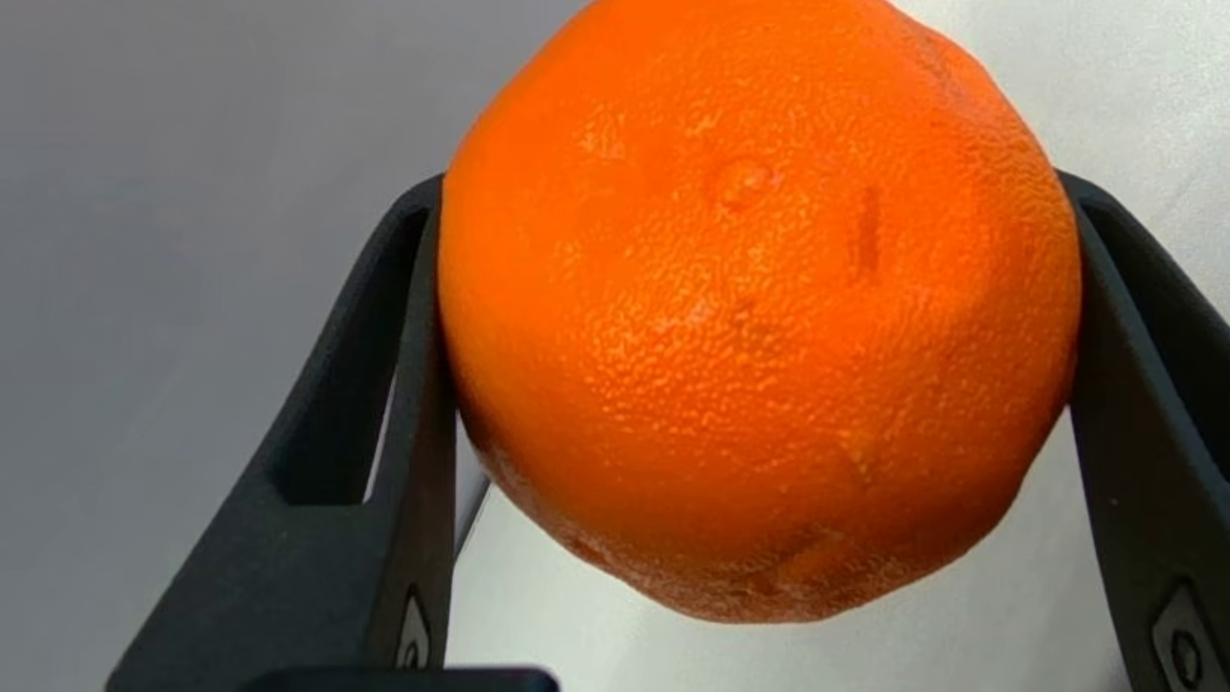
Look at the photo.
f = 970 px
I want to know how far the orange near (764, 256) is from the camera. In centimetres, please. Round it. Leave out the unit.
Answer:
8
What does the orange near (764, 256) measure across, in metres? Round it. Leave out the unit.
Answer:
0.06
